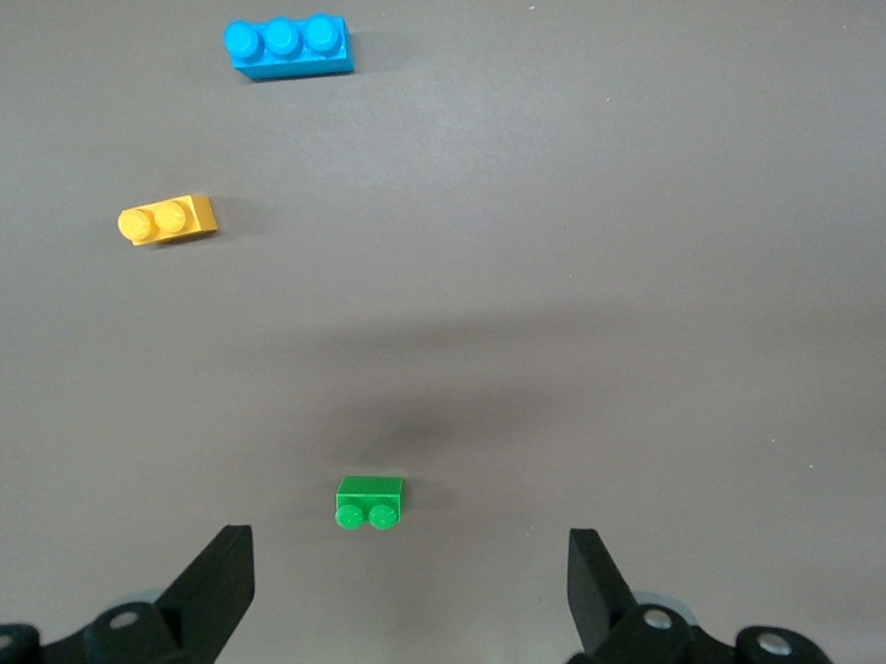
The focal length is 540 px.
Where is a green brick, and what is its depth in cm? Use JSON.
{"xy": [364, 498], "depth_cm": 53.4}
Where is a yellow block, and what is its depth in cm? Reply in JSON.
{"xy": [186, 215], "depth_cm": 45.9}
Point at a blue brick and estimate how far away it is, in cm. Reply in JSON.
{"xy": [281, 47], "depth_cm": 42.1}
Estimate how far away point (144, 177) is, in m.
0.492
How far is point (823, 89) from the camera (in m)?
0.479
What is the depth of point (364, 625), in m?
0.625
